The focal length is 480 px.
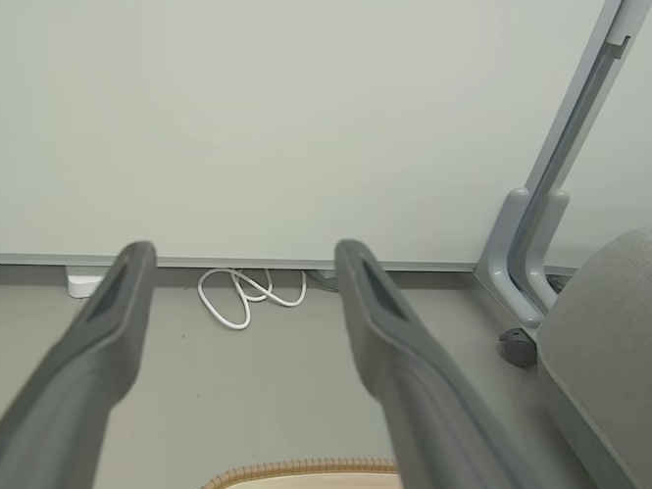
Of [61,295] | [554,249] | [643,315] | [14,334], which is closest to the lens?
[643,315]

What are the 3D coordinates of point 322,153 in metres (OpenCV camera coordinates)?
(-0.006, -0.138, 0.727)

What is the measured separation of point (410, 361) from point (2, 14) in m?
0.67

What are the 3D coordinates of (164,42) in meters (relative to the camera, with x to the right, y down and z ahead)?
(-0.206, -0.260, 0.580)

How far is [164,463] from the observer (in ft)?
1.85

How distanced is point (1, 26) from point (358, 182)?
0.54m

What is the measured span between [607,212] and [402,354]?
3.292 feet

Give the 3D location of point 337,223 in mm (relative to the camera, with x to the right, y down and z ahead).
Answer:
(19, -34, 811)

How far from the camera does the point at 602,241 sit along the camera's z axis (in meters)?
0.98

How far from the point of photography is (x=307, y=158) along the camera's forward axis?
0.73 m

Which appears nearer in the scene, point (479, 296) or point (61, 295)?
point (61, 295)

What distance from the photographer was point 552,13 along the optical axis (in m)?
0.69

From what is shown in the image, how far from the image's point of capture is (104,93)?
59.6cm

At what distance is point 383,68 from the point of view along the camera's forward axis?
0.68 meters

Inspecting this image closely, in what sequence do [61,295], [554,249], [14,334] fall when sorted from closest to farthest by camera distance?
[14,334] < [61,295] < [554,249]

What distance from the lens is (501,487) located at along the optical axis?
0.190 feet

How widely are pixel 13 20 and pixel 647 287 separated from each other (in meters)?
0.79

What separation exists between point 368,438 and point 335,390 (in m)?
0.08

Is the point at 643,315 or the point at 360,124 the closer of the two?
the point at 643,315

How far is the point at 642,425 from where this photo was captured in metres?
0.54

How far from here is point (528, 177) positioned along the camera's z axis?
0.85 metres

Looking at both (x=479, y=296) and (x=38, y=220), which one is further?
(x=479, y=296)

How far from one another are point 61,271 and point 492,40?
784mm
